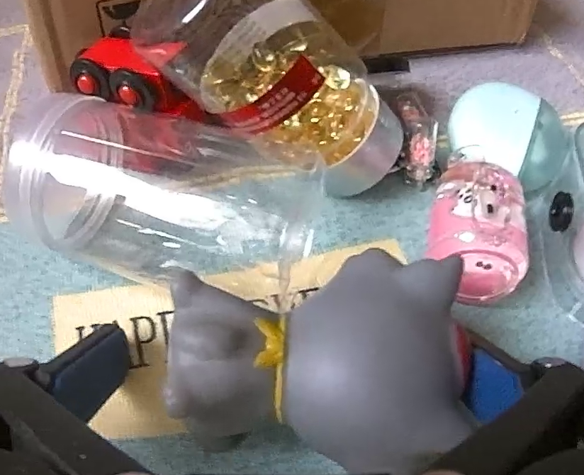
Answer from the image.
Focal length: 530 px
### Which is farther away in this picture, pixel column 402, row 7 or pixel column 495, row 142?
pixel column 402, row 7

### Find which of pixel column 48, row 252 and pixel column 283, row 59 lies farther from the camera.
pixel column 48, row 252

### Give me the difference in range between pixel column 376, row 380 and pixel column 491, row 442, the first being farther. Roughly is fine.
4 centimeters

